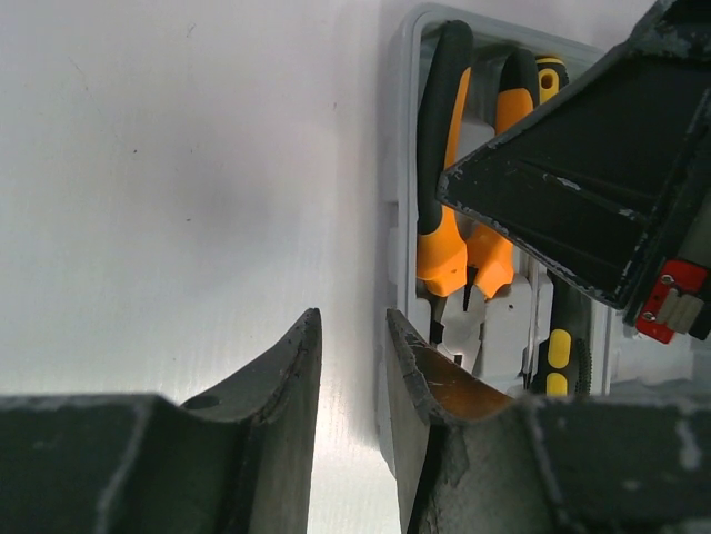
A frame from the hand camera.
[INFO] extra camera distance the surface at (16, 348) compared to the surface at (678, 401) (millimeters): 107
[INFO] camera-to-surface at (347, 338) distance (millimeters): 190
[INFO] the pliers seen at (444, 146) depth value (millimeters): 175
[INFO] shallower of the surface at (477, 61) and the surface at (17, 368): surface at (17, 368)
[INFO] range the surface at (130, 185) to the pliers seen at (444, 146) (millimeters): 120
